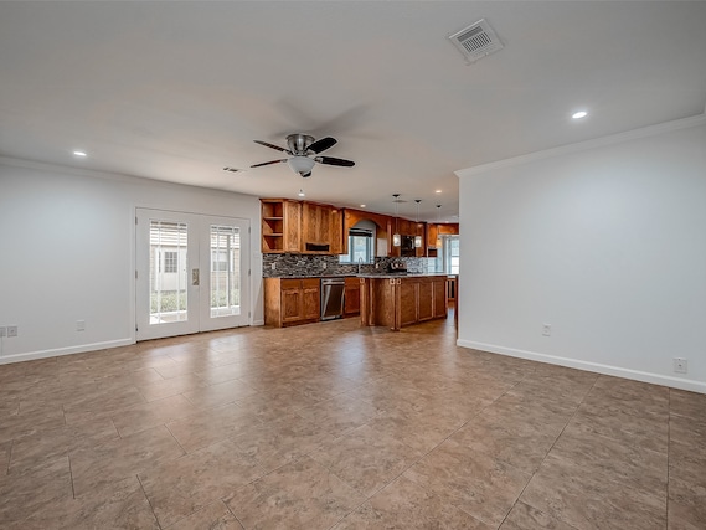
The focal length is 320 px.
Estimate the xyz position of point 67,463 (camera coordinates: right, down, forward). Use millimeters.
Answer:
(-1743, 1210, 1975)

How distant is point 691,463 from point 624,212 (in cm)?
237

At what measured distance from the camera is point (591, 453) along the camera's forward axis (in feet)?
6.73

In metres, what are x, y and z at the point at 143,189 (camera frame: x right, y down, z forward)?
(-3.26, -1.18, 5.03)

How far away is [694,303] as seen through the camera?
3017 millimetres

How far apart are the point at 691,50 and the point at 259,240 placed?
6.00 meters

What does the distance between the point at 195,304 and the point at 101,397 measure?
2.71 m

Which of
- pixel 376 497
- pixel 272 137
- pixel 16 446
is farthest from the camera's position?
pixel 272 137

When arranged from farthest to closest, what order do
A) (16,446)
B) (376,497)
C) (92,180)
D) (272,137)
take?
(92,180) > (272,137) > (16,446) > (376,497)

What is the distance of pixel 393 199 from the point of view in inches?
265

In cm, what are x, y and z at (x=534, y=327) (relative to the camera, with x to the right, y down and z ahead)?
(222, 76, 399)

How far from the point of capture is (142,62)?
216cm

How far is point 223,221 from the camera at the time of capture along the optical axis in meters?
5.91

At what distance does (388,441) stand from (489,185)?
3.51 m

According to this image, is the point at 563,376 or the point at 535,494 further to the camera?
the point at 563,376

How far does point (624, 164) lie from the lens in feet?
11.1

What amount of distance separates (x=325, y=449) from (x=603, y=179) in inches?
150

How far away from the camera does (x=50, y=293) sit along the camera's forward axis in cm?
427

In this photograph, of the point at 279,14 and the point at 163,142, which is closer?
the point at 279,14

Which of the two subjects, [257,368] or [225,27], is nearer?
[225,27]

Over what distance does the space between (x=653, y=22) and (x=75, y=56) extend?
3.47 meters

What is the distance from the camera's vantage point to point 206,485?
176 centimetres

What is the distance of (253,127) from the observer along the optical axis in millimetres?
3128
